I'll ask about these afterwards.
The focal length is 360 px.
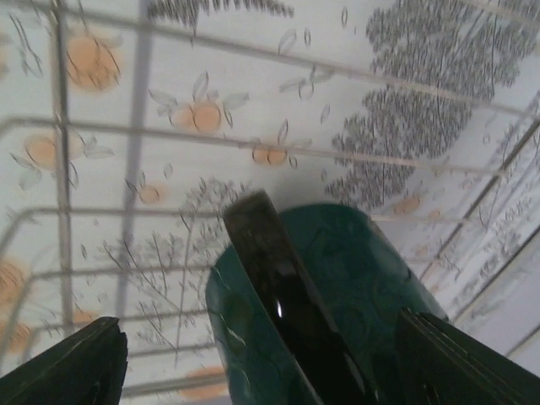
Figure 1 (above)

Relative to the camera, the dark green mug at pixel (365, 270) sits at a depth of 5.5 inches.
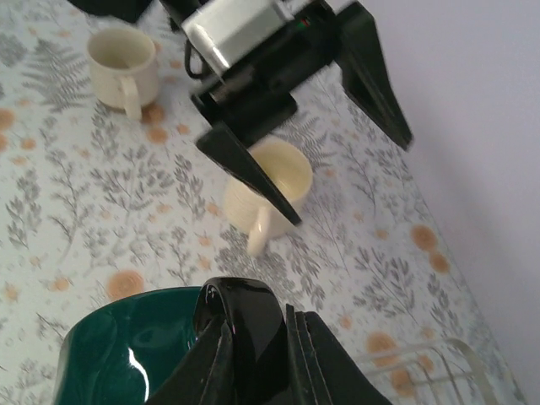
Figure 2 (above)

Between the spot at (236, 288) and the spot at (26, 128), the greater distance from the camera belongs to the spot at (26, 128).
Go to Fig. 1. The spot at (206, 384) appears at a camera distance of 10.7 inches.
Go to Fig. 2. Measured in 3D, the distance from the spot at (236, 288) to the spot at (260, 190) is 5.0 inches.
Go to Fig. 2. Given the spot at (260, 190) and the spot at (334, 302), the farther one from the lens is the spot at (334, 302).
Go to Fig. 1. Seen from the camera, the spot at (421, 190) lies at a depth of 8.2 inches.
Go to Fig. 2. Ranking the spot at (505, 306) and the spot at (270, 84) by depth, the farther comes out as the spot at (505, 306).
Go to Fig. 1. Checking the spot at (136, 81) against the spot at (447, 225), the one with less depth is the spot at (136, 81).
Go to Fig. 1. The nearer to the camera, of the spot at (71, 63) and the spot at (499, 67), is the spot at (71, 63).
